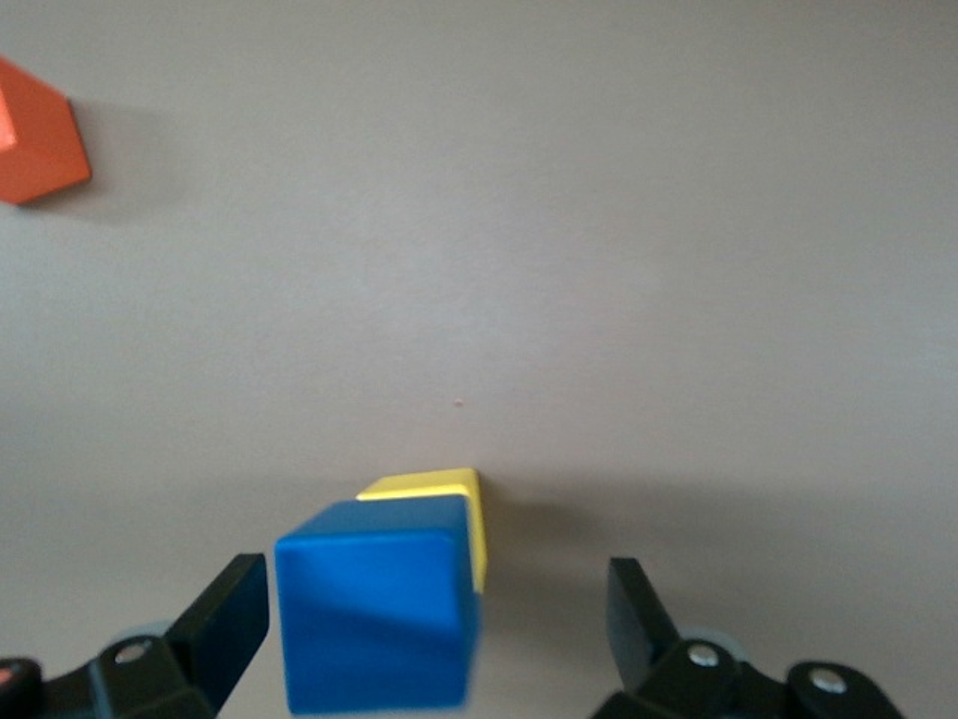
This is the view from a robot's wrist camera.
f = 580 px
[request] How far laterally do the gripper fingers have to travel to be aligned with the blue cube located at (377, 623)? Use inches.
[reply] left 0.7 in
